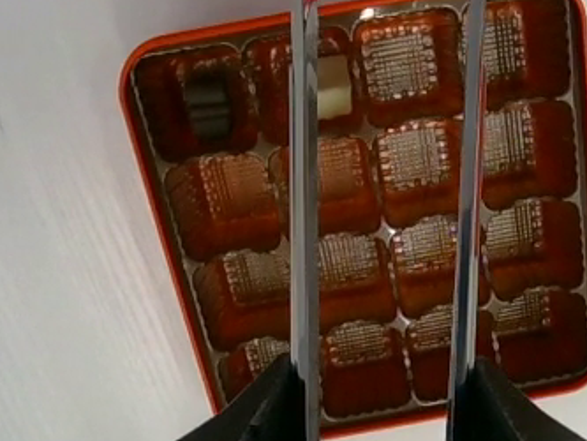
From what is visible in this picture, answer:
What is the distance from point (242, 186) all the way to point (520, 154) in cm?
12.0

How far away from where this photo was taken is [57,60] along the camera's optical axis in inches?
13.14

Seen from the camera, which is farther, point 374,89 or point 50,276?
point 50,276

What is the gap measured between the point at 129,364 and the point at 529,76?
244 millimetres

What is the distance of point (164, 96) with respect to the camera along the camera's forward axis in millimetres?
289

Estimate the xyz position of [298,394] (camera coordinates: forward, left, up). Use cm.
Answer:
(12.6, -0.1, -3.2)

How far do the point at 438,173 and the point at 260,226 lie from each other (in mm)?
80

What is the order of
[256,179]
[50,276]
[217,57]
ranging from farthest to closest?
[50,276], [256,179], [217,57]

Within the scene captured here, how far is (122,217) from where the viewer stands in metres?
0.351

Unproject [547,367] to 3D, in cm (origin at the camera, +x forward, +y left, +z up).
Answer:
(30.9, -12.0, -6.9)

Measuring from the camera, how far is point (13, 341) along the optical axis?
0.371 metres

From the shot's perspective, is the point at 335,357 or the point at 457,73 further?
the point at 335,357

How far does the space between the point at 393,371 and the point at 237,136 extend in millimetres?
126

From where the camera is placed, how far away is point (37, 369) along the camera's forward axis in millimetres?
375

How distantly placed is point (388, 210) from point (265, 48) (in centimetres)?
8.2

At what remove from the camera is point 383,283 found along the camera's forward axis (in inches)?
12.02

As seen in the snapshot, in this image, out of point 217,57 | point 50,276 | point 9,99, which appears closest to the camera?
point 217,57

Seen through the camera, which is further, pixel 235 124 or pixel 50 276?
pixel 50 276

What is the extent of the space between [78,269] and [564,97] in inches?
9.56

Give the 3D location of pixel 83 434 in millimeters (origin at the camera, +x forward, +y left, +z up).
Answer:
(384, 113, -116)

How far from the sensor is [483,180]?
295 mm

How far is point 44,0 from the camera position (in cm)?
32.8

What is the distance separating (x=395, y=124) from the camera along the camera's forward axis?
28.9 centimetres
